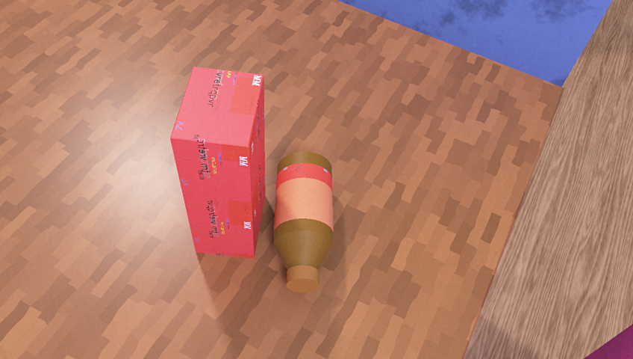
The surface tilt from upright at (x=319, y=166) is 60°.
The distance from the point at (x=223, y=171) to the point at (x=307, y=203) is 11.3 centimeters.
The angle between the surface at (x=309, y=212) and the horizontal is 8°.
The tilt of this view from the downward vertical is 36°.
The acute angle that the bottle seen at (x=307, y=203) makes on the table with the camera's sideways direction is 90°.
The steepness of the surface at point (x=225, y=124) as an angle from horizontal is 0°.
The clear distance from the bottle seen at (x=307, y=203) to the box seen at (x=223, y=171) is 1.2 centimeters.
